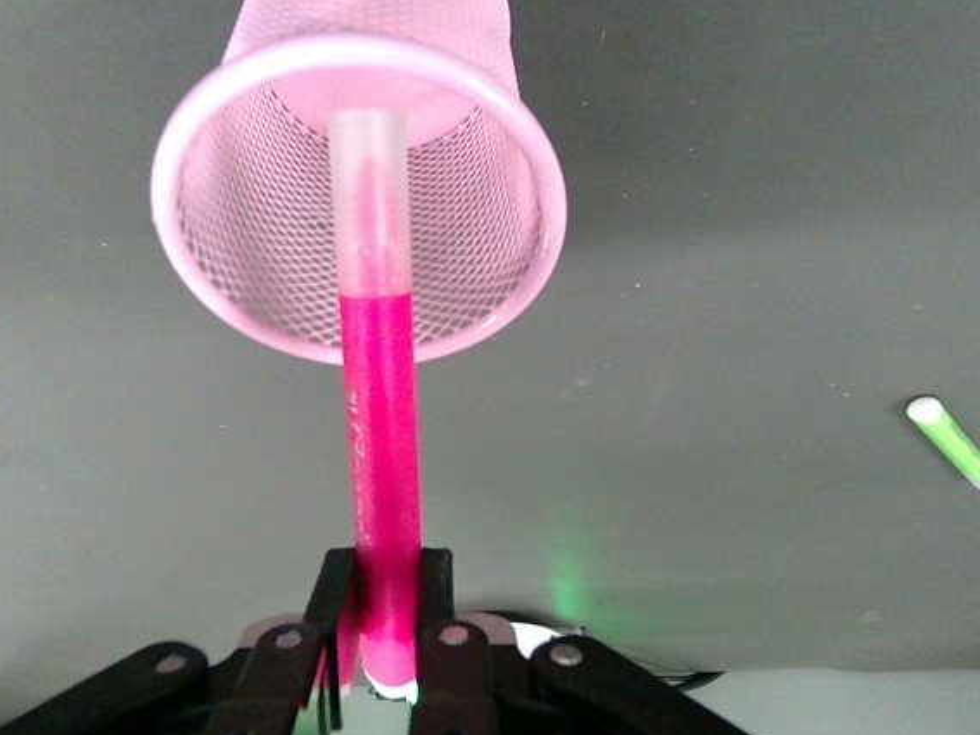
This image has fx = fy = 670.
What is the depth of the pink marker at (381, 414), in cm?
14.8
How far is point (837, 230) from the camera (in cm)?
27.4
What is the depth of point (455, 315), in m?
0.180
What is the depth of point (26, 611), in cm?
60.2
